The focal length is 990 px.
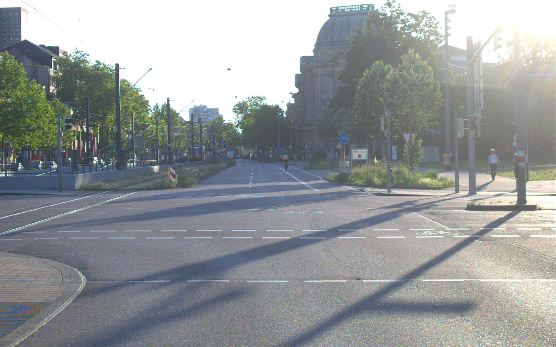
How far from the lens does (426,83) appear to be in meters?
55.0

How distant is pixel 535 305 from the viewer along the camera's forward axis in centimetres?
1017

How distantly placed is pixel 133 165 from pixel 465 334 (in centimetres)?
5403

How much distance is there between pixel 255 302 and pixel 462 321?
2247 millimetres

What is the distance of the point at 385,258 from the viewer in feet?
48.4

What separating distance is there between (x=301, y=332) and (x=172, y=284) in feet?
11.9

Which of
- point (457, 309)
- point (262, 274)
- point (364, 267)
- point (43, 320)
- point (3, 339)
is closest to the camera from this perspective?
point (3, 339)

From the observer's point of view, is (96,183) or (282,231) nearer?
(282,231)

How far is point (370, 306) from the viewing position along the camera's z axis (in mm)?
10116

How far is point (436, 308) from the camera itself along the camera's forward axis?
10008mm

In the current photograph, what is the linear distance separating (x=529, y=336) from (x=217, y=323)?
109 inches

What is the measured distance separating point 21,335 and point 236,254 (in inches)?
277

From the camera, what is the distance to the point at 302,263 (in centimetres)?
1399

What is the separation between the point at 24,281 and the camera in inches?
468

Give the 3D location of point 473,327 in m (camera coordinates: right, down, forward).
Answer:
(1.77, 1.41, 8.91)

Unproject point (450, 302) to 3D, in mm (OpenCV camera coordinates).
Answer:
(1832, 1383, 10427)

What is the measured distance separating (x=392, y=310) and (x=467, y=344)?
1.72 metres

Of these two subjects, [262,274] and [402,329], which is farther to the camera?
[262,274]

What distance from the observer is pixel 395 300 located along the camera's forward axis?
34.5ft

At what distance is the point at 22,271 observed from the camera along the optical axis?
42.3 feet

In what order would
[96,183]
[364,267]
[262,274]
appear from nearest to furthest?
[262,274]
[364,267]
[96,183]

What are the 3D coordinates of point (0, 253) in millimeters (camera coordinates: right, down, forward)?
(-4396, 1320, 15838)

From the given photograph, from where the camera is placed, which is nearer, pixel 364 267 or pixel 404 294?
pixel 404 294
